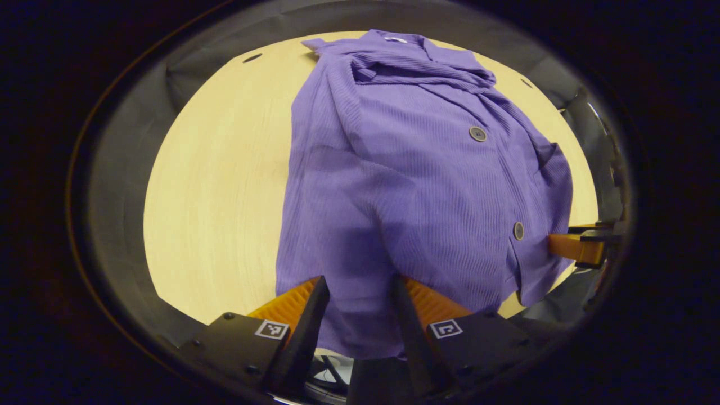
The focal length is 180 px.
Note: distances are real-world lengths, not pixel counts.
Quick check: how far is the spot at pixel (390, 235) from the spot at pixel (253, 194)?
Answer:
0.146 m
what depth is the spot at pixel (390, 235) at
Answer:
0.142 m
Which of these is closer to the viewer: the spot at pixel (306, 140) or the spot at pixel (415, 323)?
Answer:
The spot at pixel (415, 323)
